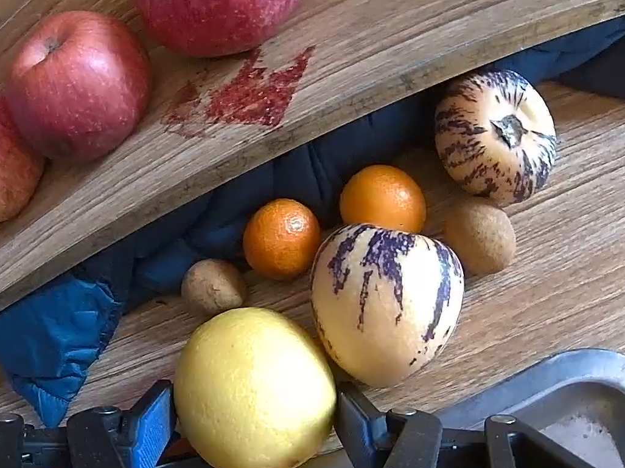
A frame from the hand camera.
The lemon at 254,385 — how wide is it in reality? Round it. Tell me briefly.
Probably around 5 cm.
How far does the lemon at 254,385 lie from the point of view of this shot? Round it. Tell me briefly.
Maybe 12 cm.
